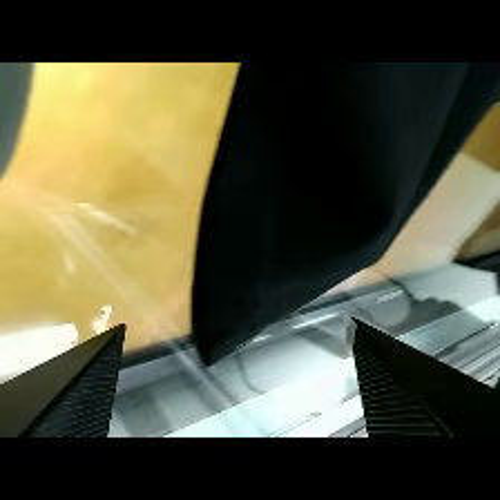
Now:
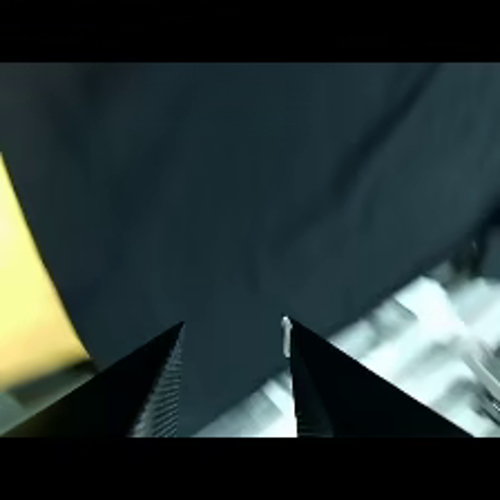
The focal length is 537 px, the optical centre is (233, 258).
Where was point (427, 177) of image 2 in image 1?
out of view
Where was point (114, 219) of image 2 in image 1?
out of view
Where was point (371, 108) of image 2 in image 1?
out of view
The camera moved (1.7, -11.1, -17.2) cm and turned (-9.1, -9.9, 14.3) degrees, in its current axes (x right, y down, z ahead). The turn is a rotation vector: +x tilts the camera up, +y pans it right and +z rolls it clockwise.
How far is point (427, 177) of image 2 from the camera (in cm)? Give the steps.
Match in image 1: out of view, so can't triangulate
Estimated depth ~ 39.7 cm
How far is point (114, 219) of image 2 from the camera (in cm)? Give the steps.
Match in image 1: out of view, so can't triangulate
Estimated depth ~ 23.6 cm
